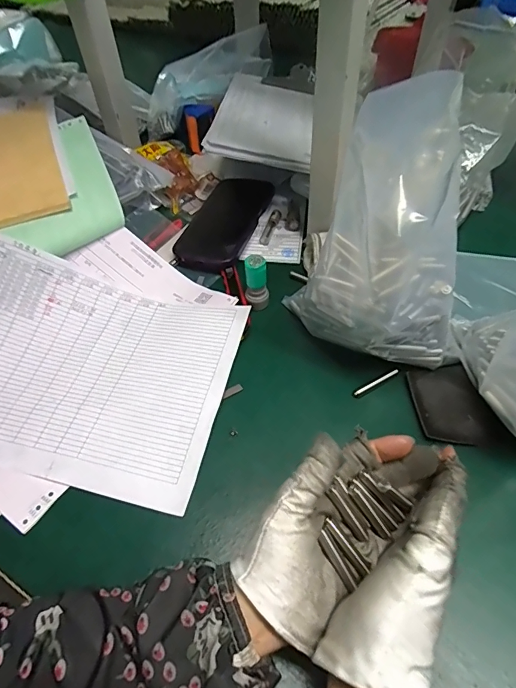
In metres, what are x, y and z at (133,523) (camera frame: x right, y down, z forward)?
(-0.095, 0.137, 0.327)

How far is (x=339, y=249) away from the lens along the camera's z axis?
35.3 cm

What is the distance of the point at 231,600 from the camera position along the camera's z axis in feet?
0.784

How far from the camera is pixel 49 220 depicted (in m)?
0.440

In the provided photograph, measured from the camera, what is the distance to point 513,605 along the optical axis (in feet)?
0.951

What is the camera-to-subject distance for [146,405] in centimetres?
38.5

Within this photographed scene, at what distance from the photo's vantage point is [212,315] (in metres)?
0.443

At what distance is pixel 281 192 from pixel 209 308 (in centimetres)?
23.0

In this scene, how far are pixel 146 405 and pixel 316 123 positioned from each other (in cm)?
30.7

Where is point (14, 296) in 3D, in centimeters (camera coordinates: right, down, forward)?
(-24.3, -4.7, 42.7)

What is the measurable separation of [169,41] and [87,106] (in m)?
0.532

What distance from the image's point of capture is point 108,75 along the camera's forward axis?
519mm

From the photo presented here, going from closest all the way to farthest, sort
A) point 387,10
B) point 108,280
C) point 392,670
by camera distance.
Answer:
point 392,670 < point 108,280 < point 387,10

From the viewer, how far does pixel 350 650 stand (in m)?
0.214

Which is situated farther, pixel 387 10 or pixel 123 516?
pixel 387 10

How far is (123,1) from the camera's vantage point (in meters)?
1.200

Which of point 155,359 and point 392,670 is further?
point 155,359

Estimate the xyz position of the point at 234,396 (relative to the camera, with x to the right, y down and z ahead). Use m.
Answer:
(-0.021, 0.049, 0.395)

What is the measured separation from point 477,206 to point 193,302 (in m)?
0.389

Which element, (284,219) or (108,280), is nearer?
(108,280)

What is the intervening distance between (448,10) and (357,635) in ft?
2.278

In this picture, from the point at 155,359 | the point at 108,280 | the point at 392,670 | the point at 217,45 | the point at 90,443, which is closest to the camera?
the point at 392,670

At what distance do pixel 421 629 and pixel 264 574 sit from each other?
0.082 m
